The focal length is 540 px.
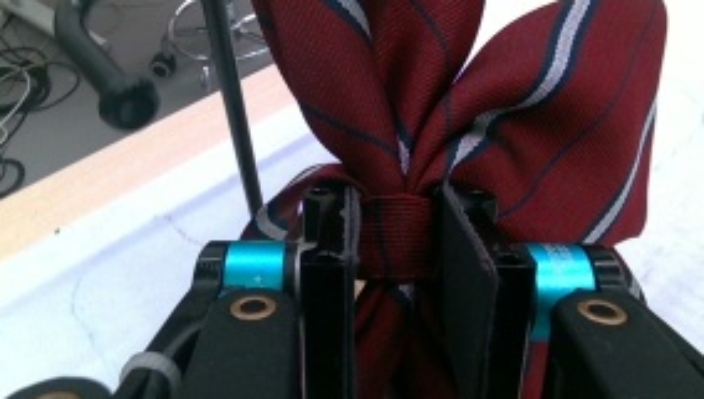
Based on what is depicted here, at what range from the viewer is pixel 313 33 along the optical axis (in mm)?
89

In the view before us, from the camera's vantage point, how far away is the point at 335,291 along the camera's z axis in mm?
79

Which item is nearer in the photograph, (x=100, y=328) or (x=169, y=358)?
(x=169, y=358)

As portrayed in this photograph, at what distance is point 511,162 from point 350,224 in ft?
0.110

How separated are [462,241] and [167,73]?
1.469m

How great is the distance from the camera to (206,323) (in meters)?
0.067

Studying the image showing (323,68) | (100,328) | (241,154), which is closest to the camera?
(323,68)

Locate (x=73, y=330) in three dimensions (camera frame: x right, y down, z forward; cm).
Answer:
(-14.9, 7.0, 28.3)

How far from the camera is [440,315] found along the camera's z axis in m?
0.103

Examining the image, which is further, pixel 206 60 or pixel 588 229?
pixel 206 60

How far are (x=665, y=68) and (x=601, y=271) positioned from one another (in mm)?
405

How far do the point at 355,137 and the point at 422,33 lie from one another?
22 millimetres

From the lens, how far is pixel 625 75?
0.312 ft

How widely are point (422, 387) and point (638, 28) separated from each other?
0.249 feet

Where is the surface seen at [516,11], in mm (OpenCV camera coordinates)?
(141, -161, 461)

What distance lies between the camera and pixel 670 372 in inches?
2.28

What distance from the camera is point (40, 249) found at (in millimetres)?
315

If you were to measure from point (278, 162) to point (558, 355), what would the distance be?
300 mm

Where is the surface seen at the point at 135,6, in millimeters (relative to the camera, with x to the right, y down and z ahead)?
(-675, -601, 1653)

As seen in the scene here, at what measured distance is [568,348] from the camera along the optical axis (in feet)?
0.217

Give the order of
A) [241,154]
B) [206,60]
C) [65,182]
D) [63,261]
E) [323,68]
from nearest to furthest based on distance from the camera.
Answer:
1. [323,68]
2. [241,154]
3. [63,261]
4. [65,182]
5. [206,60]

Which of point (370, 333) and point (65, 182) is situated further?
point (65, 182)

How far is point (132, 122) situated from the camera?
118 mm
